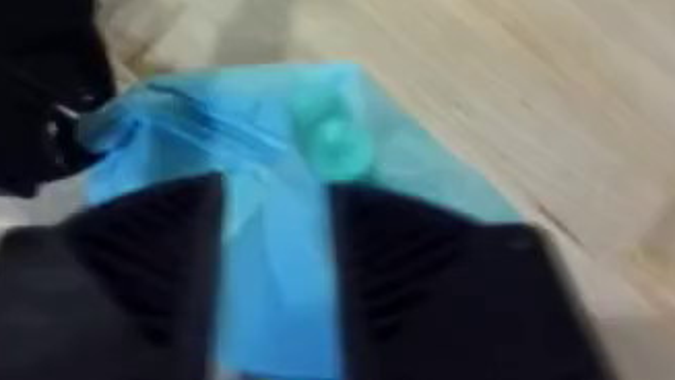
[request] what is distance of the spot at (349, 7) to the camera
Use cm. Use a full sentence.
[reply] The range from the camera to the spot at (349, 7) is 39.4 cm.
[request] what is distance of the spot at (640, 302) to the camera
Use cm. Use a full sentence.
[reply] The range from the camera to the spot at (640, 302) is 36.5 cm.
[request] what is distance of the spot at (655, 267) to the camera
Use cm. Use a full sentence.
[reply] The range from the camera to the spot at (655, 267) is 36.8 cm.
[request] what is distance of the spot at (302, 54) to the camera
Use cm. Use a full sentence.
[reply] The range from the camera to the spot at (302, 54) is 39.0 cm.
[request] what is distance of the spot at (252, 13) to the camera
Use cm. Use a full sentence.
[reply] The range from the camera to the spot at (252, 13) is 39.5 cm.
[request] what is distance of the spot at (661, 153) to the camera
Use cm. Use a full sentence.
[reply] The range from the camera to the spot at (661, 153) is 37.7 cm.
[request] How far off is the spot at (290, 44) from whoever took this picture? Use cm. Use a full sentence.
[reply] The distance from the camera to the spot at (290, 44) is 39.1 cm.
